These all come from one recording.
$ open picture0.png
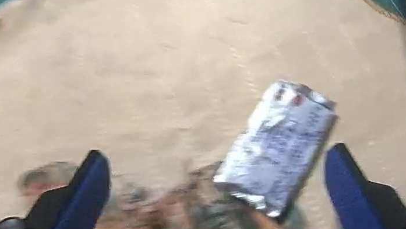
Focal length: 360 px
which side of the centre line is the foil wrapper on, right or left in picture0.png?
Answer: right
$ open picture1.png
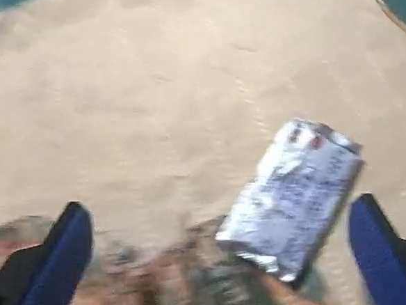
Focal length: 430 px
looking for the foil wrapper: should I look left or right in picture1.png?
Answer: right
